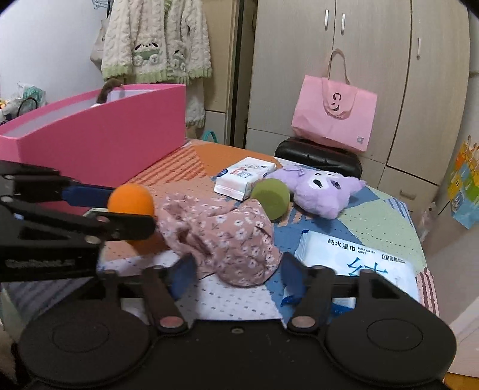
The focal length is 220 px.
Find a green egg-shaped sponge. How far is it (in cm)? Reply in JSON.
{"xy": [271, 193], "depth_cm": 21.7}
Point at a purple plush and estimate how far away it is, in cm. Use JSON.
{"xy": [321, 193], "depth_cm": 21.4}
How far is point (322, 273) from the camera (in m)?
0.095
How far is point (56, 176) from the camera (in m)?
0.131
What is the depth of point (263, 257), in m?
0.144
